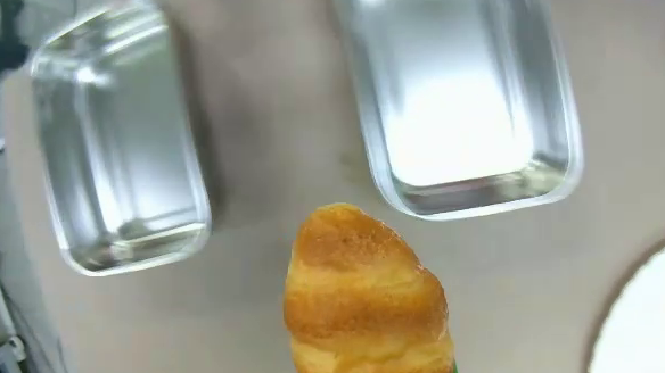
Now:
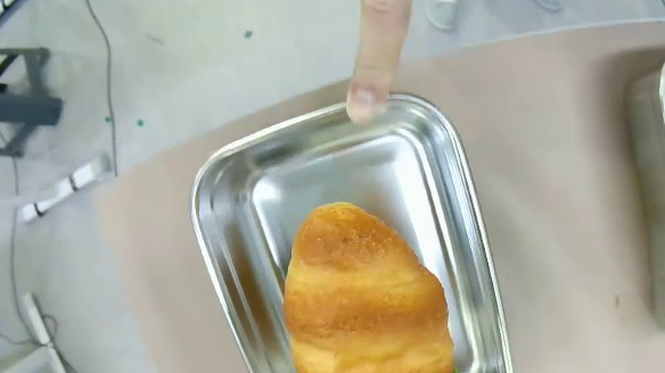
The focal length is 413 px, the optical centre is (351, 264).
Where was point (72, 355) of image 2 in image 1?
[13, 288]
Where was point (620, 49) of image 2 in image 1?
out of view
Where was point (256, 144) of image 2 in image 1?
[70, 34]
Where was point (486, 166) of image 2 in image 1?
[227, 48]
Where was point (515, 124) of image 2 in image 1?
[253, 17]
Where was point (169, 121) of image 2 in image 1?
hidden
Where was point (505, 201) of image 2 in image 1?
[240, 73]
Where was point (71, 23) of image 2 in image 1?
out of view
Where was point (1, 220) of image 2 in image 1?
out of view
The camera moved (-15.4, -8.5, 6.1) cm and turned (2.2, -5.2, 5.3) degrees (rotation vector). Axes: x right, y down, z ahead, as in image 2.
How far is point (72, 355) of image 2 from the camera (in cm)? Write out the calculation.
Same point in image 1: (13, 288)
Lens distortion: too large to triangulate
Estimated depth ≈ 137.4 cm
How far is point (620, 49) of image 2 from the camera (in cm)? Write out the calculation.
Same point in image 1: out of view, so can't triangulate
Estimated depth ≈ 18.6 cm
